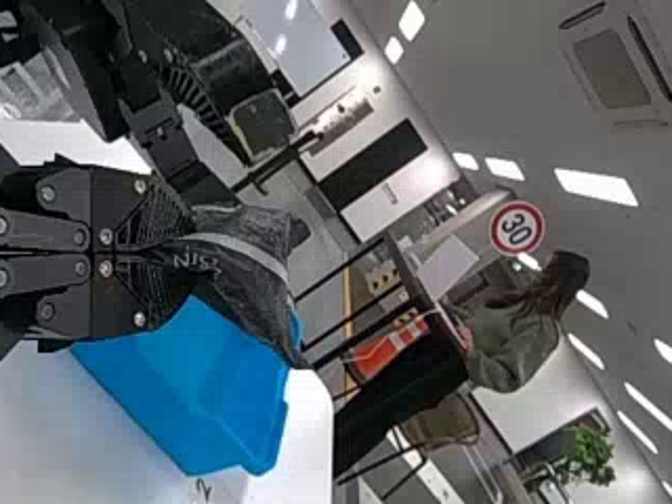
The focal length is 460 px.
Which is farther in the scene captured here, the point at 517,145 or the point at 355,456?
the point at 517,145

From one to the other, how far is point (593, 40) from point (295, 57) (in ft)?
14.720

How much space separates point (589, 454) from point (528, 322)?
6.360m

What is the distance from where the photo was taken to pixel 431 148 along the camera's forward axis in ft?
23.419

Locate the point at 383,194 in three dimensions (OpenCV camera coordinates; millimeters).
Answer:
(752, -922, 7262)

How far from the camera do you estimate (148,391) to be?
37.2 centimetres

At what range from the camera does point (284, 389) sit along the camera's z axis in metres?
0.511

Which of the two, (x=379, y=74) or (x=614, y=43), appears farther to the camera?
(x=379, y=74)

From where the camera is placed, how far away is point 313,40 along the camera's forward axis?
6.406m

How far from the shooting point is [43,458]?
1.003ft

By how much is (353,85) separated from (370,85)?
0.257m

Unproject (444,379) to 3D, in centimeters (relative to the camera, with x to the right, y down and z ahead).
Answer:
(45.4, 53.4, 191.3)

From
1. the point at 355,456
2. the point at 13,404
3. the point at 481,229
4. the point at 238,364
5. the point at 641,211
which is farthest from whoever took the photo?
the point at 481,229

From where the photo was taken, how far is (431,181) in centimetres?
721.1

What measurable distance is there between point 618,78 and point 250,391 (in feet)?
10.499

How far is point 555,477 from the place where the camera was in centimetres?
682.1

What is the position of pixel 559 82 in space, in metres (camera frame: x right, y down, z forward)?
(1.784, -1.351, 3.598)

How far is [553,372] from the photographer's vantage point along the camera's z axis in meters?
6.992

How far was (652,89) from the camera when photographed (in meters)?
2.579

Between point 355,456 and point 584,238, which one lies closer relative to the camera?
point 355,456

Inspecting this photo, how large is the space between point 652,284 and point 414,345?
11.024 feet

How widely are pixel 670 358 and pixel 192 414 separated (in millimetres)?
5733

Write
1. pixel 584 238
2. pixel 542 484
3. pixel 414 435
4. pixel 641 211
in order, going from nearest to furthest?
pixel 414 435 → pixel 641 211 → pixel 584 238 → pixel 542 484
